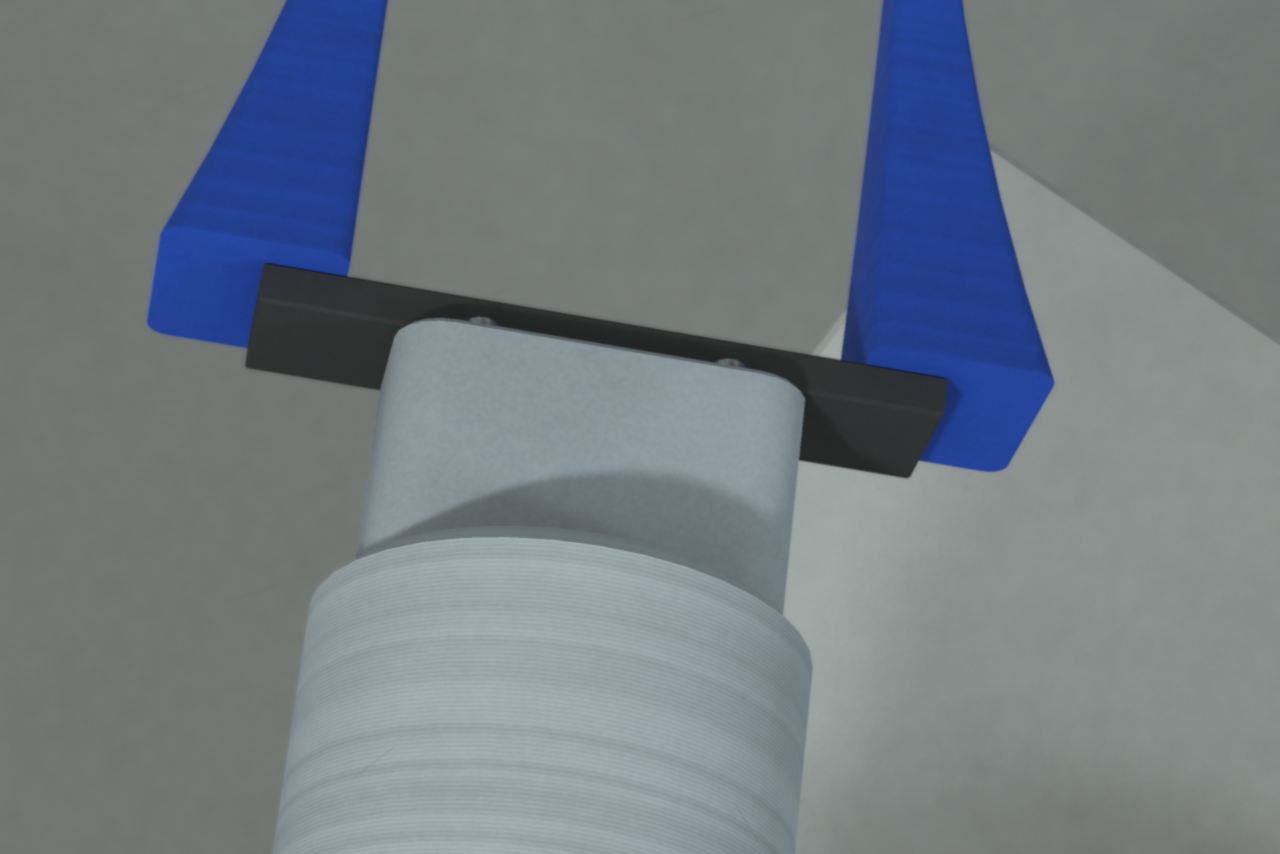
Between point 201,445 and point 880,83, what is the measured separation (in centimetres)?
129.3

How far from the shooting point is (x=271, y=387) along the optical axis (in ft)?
6.39

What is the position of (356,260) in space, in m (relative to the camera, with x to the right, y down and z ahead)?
(-0.119, -0.070, 1.962)

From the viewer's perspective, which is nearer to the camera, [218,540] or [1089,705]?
[1089,705]

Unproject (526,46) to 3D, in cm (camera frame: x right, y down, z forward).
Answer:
(-4.8, -16.1, 198.5)

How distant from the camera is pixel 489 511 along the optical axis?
61.5cm

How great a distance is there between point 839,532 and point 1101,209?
0.94m

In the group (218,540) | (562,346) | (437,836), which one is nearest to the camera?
(437,836)

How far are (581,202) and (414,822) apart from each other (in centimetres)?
139.0

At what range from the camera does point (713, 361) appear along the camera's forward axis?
63.5 cm

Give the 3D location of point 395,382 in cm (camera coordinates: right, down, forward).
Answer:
(-3.3, -0.6, 62.5)

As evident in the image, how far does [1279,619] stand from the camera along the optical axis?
1022 mm

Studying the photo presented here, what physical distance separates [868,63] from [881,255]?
133.9 cm

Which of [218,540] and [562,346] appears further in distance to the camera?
[218,540]

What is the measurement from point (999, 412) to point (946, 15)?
0.06 meters

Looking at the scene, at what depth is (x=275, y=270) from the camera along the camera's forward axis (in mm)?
630

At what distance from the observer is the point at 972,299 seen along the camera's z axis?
64.2 cm

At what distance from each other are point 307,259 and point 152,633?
1307 millimetres

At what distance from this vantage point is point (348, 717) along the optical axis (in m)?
0.60

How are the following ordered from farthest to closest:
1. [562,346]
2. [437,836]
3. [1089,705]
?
[1089,705], [562,346], [437,836]

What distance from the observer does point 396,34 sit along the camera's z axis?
198.9 cm

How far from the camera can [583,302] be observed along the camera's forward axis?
1953 mm

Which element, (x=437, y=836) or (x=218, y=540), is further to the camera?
(x=218, y=540)
